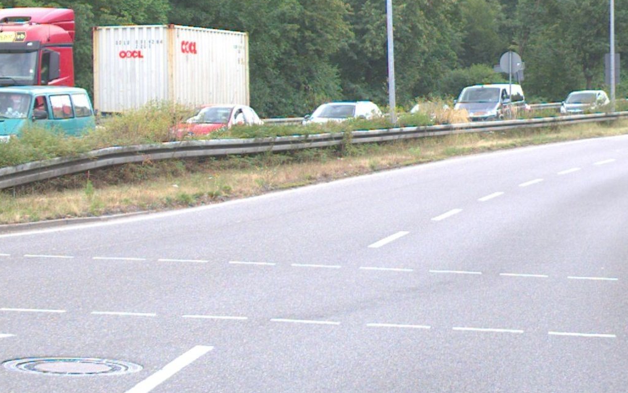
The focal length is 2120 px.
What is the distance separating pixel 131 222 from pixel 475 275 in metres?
7.69

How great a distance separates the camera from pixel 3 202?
29630mm

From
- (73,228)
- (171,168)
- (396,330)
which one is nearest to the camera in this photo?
(396,330)

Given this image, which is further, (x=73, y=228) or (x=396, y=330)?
(x=73, y=228)

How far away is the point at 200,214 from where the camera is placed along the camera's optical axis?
29459 mm

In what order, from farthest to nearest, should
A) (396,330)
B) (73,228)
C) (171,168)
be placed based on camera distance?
(171,168)
(73,228)
(396,330)

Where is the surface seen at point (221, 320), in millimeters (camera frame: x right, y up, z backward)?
(-695, -931, -16045)

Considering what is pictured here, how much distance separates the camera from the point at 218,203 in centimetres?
3240

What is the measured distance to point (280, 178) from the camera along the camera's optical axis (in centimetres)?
3798

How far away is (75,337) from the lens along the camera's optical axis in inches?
579

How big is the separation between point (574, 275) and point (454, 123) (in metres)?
39.8

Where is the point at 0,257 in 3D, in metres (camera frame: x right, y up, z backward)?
(-3.17, -0.62, -21.50)

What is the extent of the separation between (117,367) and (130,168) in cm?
2371

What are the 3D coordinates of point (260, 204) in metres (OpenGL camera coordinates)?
(-0.83, -0.12, -32.83)

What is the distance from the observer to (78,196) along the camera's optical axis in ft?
107

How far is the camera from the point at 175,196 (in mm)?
32688

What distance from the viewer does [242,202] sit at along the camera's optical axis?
32.9 m

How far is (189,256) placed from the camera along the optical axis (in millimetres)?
22347

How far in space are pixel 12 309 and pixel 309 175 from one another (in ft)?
76.1

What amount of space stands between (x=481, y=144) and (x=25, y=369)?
46.6m

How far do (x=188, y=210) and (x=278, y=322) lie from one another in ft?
48.3
